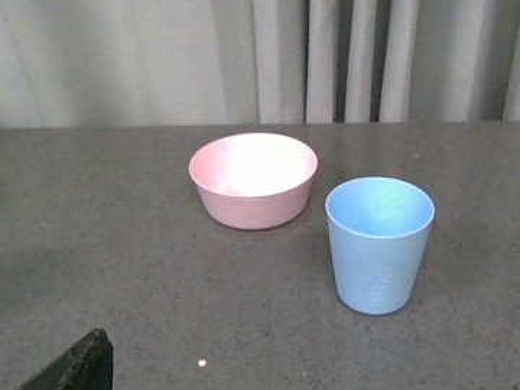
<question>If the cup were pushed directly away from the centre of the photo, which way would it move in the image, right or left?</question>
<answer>right</answer>
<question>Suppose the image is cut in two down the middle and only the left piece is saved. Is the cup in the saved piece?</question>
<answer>no</answer>
